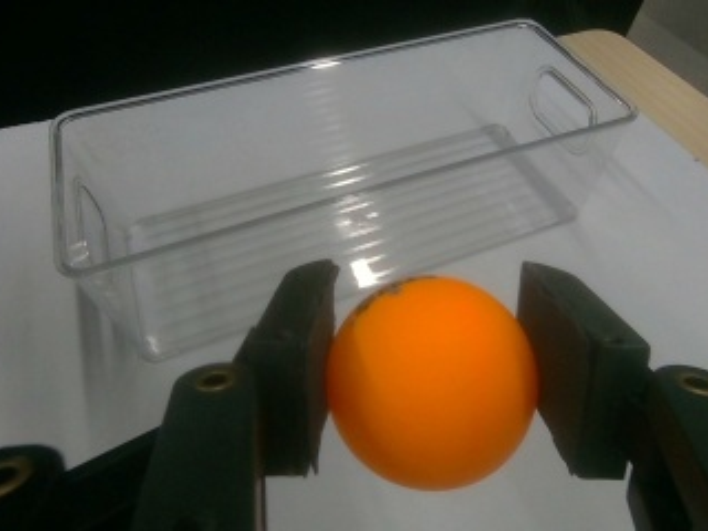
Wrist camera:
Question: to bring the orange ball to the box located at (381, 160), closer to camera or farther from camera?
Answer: farther

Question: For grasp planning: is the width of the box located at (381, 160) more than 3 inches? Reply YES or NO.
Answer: YES

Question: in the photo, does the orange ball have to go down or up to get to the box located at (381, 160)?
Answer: up

